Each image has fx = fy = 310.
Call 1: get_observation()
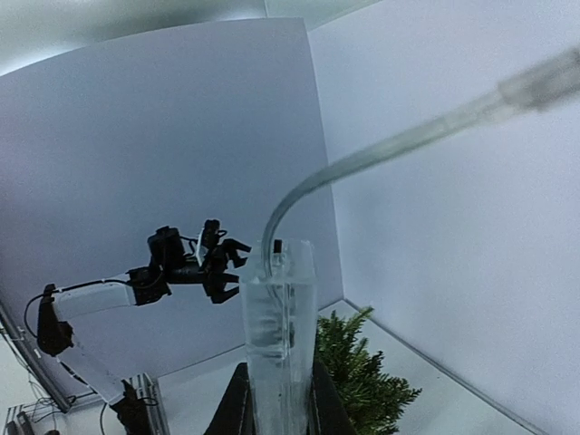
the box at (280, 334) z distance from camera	0.073 m
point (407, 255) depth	0.761 m
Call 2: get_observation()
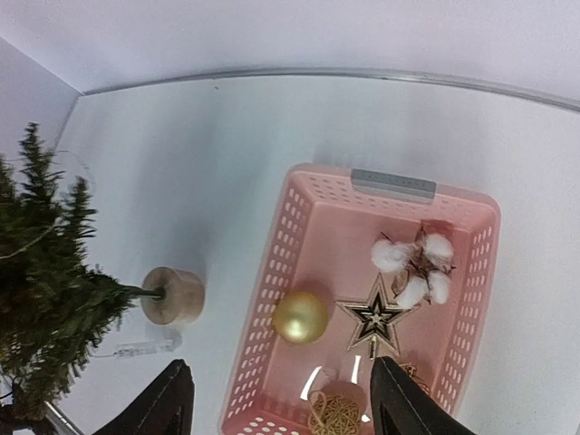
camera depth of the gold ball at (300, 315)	0.301 m
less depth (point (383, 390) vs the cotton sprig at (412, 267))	Point (383, 390)
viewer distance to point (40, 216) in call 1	0.609 m
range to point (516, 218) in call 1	0.457 m
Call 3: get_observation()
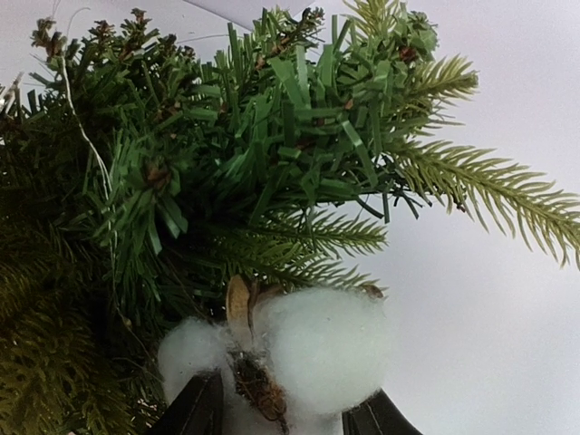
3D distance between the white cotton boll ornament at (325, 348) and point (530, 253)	0.373 m
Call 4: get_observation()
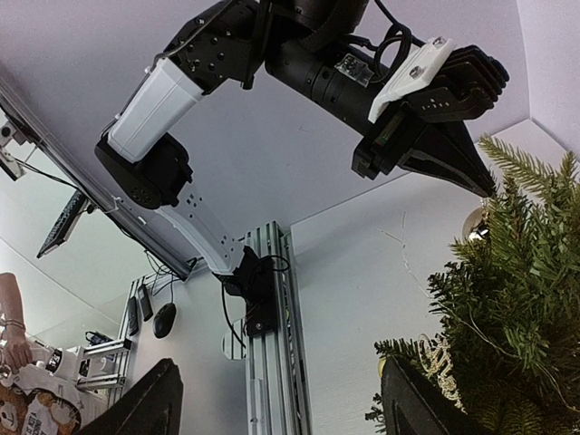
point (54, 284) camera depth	1.496 m
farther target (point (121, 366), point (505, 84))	Point (121, 366)
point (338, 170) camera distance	0.703 m
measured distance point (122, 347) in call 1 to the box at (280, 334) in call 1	0.933 m
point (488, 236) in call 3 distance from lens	0.345 m
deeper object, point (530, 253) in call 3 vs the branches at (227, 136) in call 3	Point (530, 253) in call 3
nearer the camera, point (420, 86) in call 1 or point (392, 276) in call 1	Point (420, 86) in call 1
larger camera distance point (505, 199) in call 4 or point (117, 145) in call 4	Point (117, 145) in call 4
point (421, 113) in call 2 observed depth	0.361 m
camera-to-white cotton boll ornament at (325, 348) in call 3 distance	0.075 m
